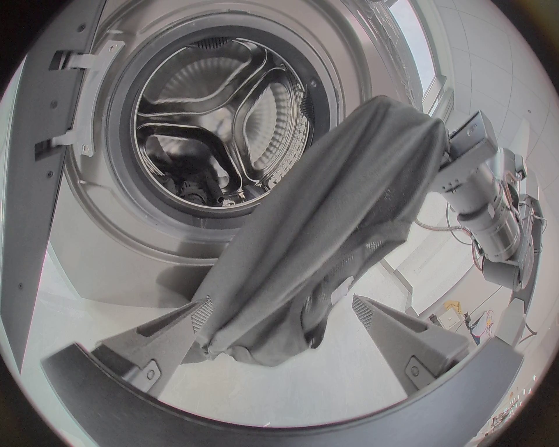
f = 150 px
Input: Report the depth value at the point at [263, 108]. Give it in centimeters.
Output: 39.8
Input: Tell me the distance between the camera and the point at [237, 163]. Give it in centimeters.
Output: 46.9
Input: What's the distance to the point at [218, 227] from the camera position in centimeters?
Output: 25.7
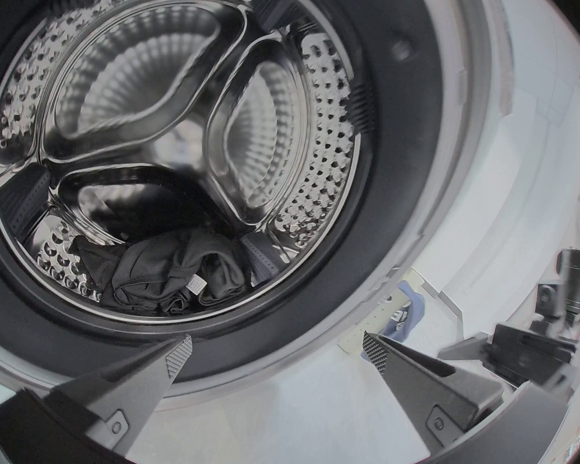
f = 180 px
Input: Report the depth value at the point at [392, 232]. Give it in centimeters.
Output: 14.0
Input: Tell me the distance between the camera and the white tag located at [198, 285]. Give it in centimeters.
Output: 20.3
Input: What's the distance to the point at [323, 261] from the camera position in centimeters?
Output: 20.4
